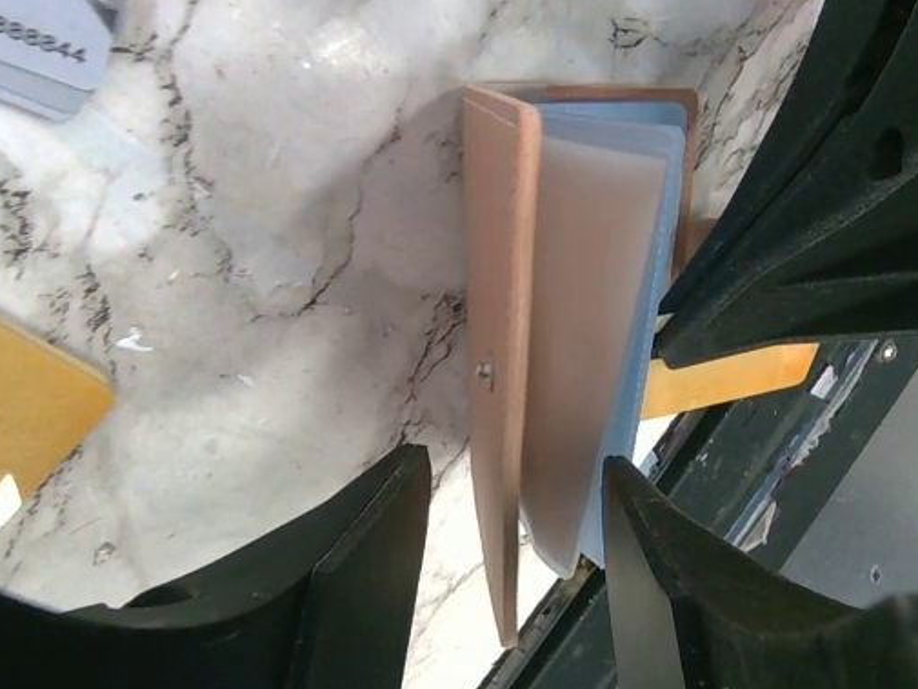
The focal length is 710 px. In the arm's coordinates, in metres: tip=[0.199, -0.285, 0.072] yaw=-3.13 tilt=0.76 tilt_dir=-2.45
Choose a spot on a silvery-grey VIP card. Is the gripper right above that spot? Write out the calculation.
Silvery-grey VIP card: pixel (35, 0)
Going straight down, the gripper lands at: (508, 472)
Error right in the image ≈ -0.059 m
Error up in the image ≈ 0.089 m
Image right, in the arm's axes = (cos(yaw), sin(yaw)) = (cos(-3.13), sin(-3.13)) = (-1.000, -0.012)
Image up, in the arm's axes = (-sin(yaw), cos(yaw)) = (0.012, -1.000)
Move = error right · image right + error up · image up = -0.059 · (-1.000, -0.012) + 0.089 · (0.012, -1.000) = (0.060, -0.088) m
Target = tip + move = (0.199, -0.285) + (0.060, -0.088) = (0.259, -0.373) m
Length of the move = √(0.060² + (-0.088)²) = 0.107 m
Lined up (within 0.02 m)? 0.107 ≥ 0.02, so no
